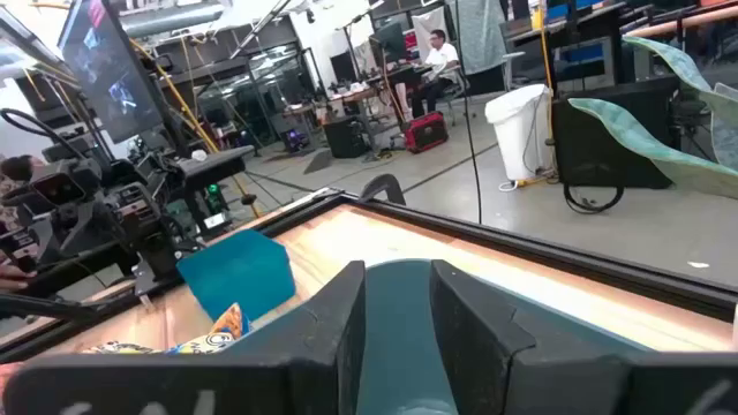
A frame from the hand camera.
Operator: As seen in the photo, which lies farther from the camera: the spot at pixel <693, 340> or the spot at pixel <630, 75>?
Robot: My answer is the spot at pixel <630, 75>.
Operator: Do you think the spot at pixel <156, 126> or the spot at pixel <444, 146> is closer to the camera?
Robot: It's the spot at pixel <156, 126>.
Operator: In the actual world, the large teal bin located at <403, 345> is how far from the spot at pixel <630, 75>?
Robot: approx 3.25 meters
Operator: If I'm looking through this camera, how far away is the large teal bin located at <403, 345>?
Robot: Somewhere near 0.27 meters.
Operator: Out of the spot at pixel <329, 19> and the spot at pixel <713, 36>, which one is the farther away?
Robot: Farther: the spot at pixel <329, 19>
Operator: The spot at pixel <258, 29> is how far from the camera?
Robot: Depth: 4.88 meters.
